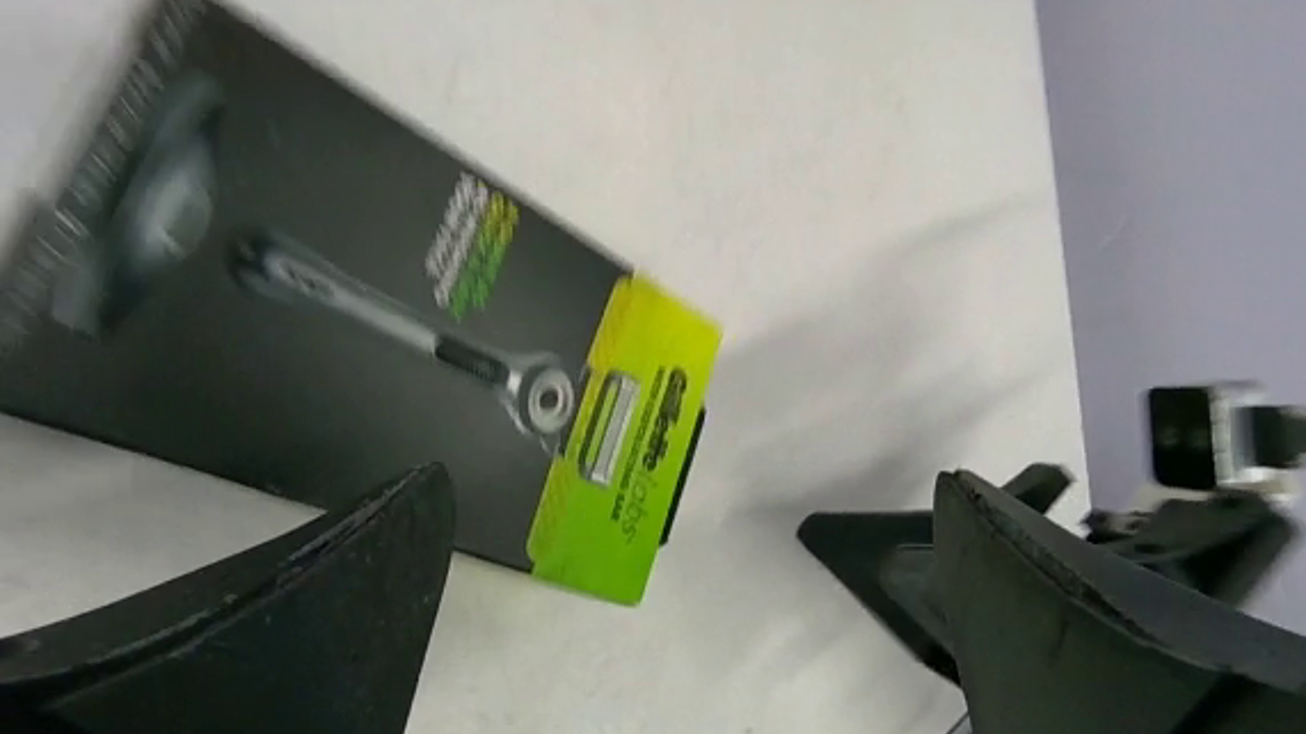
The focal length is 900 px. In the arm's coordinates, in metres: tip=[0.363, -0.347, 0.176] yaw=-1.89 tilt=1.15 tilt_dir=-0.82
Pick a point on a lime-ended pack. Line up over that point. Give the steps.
Lime-ended pack: at (271, 291)
Where the gripper would land: (308, 453)
Error right in the image ≈ -0.032 m
Error up in the image ≈ 0.039 m
Image right, in the arm's axes = (cos(yaw), sin(yaw)) = (cos(-1.89), sin(-1.89)) = (-0.314, -0.949)
Image up, in the arm's axes = (-sin(yaw), cos(yaw)) = (0.949, -0.314)
Move = error right × image right + error up × image up = -0.032 × (-0.314, -0.949) + 0.039 × (0.949, -0.314) = (0.047, 0.018) m
New position = tip + move = (0.363, -0.347) + (0.047, 0.018) = (0.410, -0.329) m
Length of the move = √(0.047² + 0.018²) = 0.050 m
Already lined up (within 0.02 m)? 0.050 ≥ 0.02, so no
